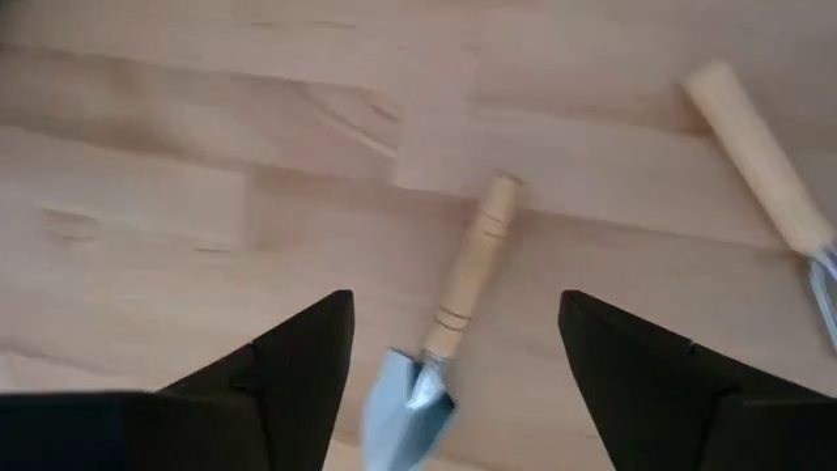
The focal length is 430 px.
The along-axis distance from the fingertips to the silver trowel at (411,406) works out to 80 millimeters.
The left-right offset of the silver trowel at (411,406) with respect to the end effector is 16 millimeters left.
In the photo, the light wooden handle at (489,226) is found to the right of the gripper.
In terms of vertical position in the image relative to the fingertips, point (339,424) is further down.
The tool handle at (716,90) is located 156 millimeters from the end effector's fingertips.
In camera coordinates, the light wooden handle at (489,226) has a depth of 199 millimeters.
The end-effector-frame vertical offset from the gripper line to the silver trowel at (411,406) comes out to 101 millimeters down.
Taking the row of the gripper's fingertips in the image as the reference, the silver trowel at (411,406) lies below it.
